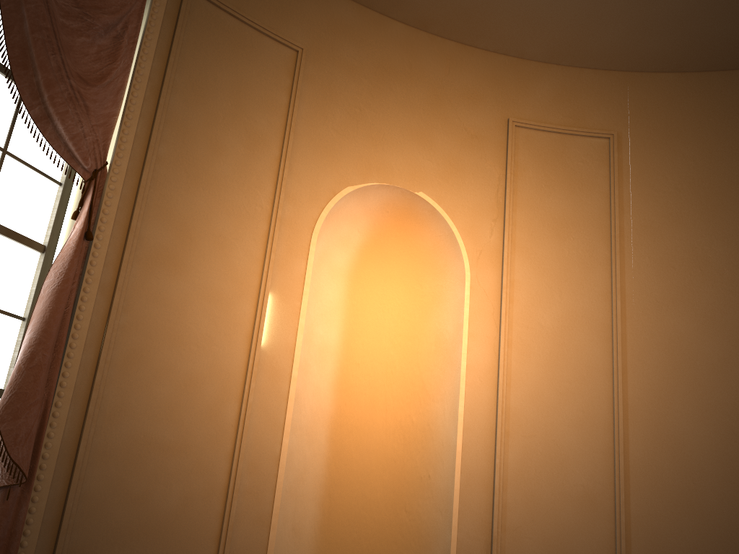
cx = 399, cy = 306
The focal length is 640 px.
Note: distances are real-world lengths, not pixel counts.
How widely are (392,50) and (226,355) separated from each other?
7.08ft

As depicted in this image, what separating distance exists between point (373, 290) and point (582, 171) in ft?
4.96

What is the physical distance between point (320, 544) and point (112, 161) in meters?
2.19

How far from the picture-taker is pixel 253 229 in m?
3.18

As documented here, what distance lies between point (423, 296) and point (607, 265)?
1114 millimetres

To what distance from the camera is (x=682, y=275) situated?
3.79m

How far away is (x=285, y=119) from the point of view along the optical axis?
342 cm

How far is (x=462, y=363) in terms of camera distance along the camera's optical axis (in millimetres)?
3528

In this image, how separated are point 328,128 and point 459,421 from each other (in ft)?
5.81

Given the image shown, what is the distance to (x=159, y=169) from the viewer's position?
2.92m

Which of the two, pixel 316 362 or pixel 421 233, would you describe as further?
pixel 421 233

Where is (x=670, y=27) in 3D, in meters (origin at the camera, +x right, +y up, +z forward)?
(1.63, 1.68, 3.84)

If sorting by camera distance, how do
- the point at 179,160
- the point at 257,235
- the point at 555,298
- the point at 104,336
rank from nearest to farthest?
the point at 104,336
the point at 179,160
the point at 257,235
the point at 555,298

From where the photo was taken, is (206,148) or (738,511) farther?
(738,511)

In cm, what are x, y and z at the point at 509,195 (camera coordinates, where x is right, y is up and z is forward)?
(67, 67, 388)

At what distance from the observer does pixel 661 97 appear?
4169 millimetres

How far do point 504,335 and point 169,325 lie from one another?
70.8 inches

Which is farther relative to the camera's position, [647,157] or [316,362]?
[647,157]

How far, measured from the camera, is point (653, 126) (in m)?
4.11

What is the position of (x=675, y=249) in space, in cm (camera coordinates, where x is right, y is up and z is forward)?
(166, 34, 384)

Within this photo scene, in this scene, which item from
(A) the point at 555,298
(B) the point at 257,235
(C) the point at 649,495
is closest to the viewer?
(B) the point at 257,235

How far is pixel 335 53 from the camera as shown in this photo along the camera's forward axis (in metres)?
3.70

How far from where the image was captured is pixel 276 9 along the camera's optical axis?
353cm
